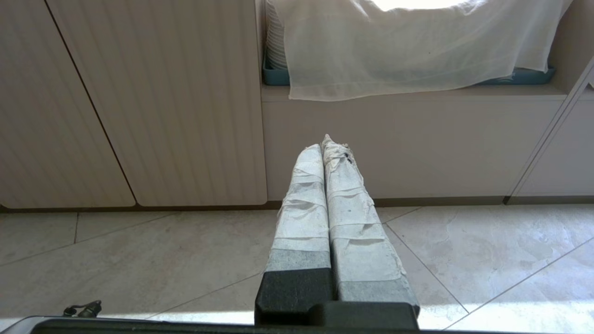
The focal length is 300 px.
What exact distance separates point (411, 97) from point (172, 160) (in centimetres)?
68.2

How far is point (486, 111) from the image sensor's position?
0.81 m

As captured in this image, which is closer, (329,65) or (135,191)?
(329,65)

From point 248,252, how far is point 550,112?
934mm

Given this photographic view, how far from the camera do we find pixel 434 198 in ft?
3.31

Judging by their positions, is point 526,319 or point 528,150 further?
point 528,150

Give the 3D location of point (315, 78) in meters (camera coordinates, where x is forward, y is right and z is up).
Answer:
(0.766, 0.043, 0.231)

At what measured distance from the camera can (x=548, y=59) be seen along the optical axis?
0.82 meters

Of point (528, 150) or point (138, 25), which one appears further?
point (528, 150)

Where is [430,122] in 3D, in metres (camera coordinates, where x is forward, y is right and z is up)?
(0.825, 0.364, 0.126)

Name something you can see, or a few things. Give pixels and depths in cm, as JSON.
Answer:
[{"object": "cloth-draped open shelf", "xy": [417, 46], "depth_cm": 75.3}]

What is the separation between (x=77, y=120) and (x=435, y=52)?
933 mm

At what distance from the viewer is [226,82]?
71.2 centimetres

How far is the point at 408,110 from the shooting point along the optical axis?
2.628 feet

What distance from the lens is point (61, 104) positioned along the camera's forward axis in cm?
73.0

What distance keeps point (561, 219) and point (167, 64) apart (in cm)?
130.9

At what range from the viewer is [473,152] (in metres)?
0.89

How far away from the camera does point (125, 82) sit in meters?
0.70
